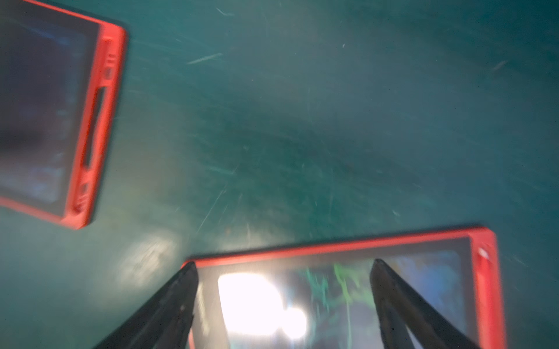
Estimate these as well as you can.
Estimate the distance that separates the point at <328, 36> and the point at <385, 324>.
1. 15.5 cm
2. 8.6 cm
1
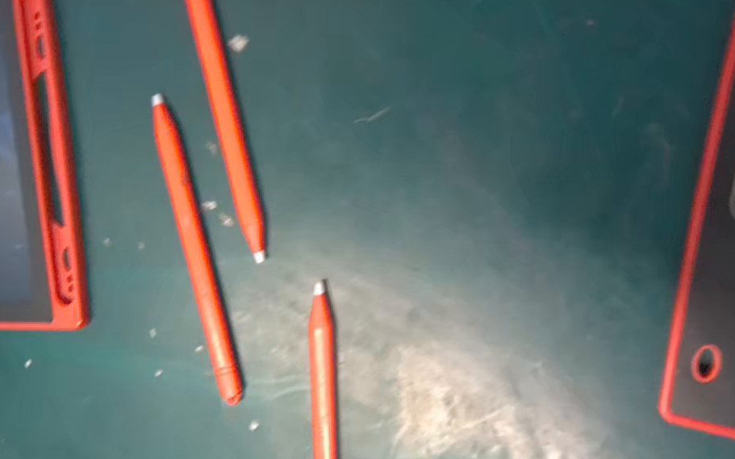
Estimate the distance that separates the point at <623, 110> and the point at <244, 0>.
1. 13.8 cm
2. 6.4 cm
1
